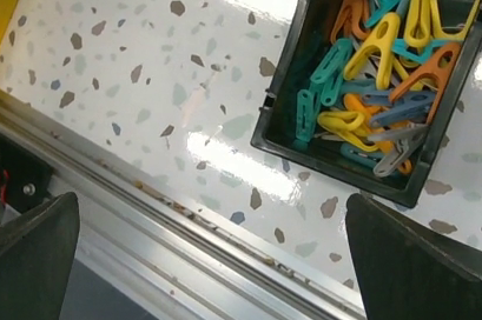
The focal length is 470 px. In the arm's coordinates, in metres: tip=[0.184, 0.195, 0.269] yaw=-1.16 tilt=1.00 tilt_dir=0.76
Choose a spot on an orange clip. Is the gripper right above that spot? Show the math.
Orange clip: at (440, 55)
Where the gripper would land: (343, 184)
Error right in the picture ≈ 0.060 m
Error up in the picture ≈ 0.087 m
Picture right, in the arm's axes = (cos(yaw), sin(yaw)) = (cos(-1.16), sin(-1.16)) = (0.399, -0.917)
Picture up, in the arm's axes = (-sin(yaw), cos(yaw)) = (0.917, 0.399)
Move = error right · picture right + error up · picture up = 0.060 · (0.399, -0.917) + 0.087 · (0.917, 0.399) = (0.104, -0.020) m
New position = tip + move = (0.184, 0.195) + (0.104, -0.020) = (0.288, 0.175) m
Length of the move = √(0.104² + (-0.020)²) = 0.106 m
Lined up (within 0.02 m)? 0.106 ≥ 0.02, so no
